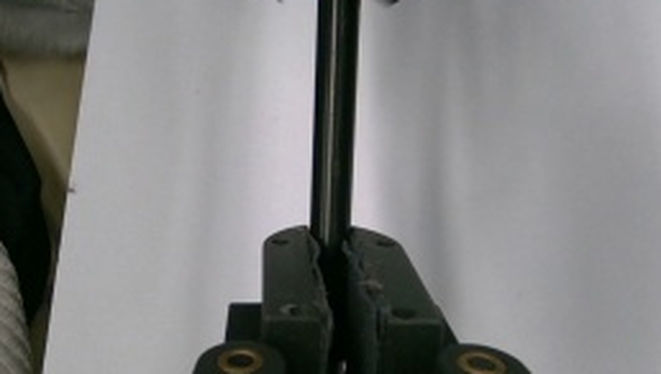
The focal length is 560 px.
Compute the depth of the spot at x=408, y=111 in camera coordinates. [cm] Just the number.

21.0

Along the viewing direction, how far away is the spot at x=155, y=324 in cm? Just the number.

17.6

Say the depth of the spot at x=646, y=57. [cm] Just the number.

22.0

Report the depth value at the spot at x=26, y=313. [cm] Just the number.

26.2

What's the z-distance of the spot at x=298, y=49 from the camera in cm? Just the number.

21.7

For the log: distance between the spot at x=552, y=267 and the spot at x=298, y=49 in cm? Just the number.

11.9

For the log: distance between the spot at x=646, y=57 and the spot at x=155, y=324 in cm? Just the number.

20.1

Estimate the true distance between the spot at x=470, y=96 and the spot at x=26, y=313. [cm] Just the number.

23.0

